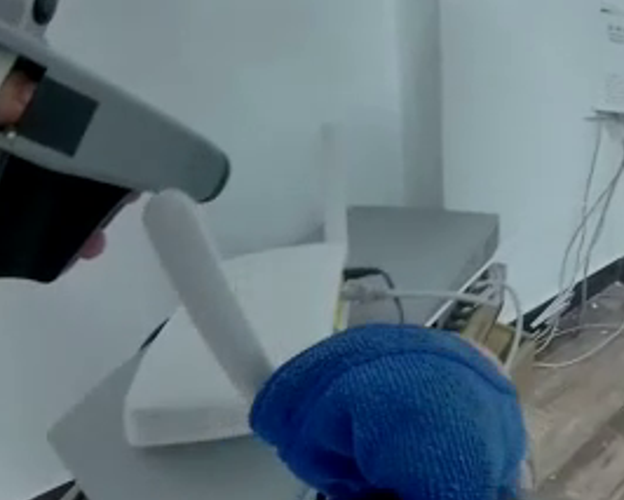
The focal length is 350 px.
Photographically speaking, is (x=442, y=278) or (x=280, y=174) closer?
(x=442, y=278)

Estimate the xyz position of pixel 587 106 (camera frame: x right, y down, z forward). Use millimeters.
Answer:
(473, -296, 514)

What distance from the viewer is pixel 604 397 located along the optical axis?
469 mm

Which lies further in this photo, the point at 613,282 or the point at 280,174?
the point at 613,282

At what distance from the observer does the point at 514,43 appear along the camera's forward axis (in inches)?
17.29

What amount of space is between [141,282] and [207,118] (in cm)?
23.7

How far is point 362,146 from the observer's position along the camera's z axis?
562mm

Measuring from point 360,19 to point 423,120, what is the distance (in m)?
0.175

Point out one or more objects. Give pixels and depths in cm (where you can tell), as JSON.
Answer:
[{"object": "router", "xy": [214, 397]}, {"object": "cloth", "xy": [404, 430], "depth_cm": 8.6}]

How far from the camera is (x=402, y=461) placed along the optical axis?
8.3 centimetres

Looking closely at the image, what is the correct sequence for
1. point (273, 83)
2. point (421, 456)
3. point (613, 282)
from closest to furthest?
1. point (421, 456)
2. point (273, 83)
3. point (613, 282)

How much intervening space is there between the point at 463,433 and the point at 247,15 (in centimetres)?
53.9

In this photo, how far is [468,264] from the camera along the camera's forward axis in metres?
0.308

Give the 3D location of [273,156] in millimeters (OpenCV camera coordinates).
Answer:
(-57, -132, 537)

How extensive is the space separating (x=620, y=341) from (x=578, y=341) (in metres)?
0.107

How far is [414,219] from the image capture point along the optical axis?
437 millimetres

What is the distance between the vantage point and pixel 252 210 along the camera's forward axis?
55.3 cm

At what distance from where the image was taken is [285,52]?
493 mm
